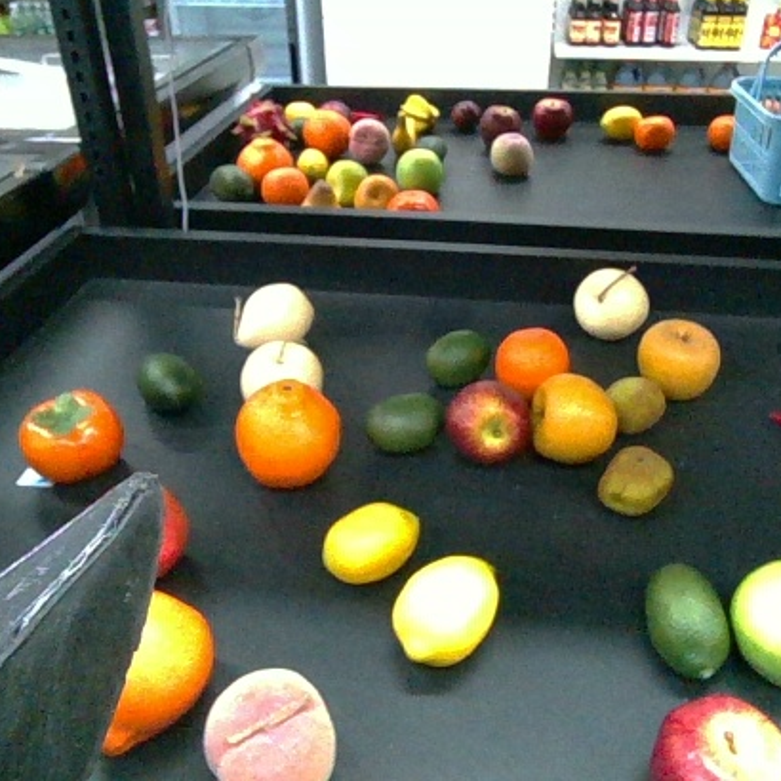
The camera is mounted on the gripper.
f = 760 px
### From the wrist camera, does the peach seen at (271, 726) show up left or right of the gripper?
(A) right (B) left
(B)

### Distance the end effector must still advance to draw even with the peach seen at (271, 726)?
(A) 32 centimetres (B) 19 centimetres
(B)

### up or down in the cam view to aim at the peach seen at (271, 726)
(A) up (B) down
(B)

